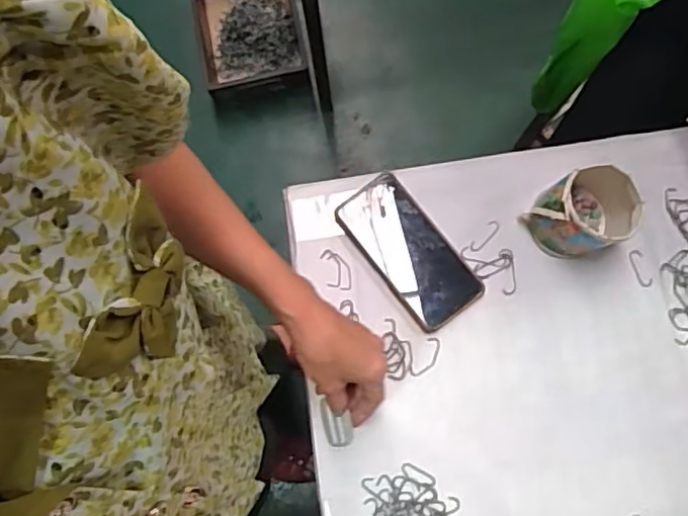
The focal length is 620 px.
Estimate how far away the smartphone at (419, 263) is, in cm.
65.9
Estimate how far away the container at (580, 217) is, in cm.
62.6
